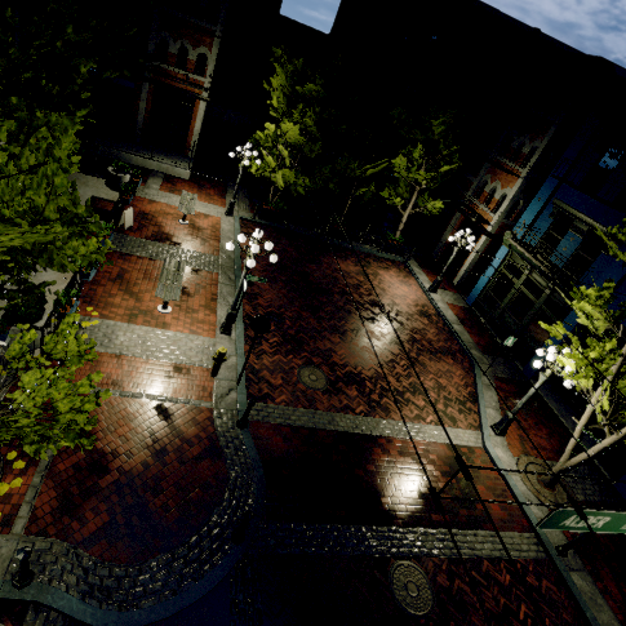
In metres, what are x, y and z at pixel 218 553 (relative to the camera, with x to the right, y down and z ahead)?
(-1.80, 4.50, 8.23)

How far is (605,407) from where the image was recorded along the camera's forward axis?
10.1 m

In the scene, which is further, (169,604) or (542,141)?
(542,141)

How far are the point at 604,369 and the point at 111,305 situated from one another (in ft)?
44.0

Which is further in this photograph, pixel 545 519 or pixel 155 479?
pixel 155 479

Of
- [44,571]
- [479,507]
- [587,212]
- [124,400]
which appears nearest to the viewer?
[44,571]

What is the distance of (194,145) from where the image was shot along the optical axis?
853 inches

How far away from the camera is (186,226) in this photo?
689 inches

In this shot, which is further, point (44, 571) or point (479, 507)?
point (479, 507)

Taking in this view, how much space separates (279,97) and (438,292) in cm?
1234

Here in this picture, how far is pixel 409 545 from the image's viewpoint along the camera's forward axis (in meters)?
9.94

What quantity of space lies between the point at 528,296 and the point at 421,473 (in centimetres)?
1078

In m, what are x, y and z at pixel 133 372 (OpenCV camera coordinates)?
(-4.59, 1.48, 10.56)

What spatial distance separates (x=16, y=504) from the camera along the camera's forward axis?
7467 millimetres

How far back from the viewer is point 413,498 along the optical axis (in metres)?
11.0

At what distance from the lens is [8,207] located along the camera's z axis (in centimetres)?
359

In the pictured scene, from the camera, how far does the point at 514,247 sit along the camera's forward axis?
63.2ft

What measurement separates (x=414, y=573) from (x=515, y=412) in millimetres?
6357

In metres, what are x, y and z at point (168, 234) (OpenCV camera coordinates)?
(-5.93, -3.26, 16.46)

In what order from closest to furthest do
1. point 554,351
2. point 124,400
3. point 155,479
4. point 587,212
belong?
point 155,479
point 124,400
point 554,351
point 587,212

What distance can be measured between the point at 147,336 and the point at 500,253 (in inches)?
650

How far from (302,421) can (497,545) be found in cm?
555

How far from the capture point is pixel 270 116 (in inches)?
970
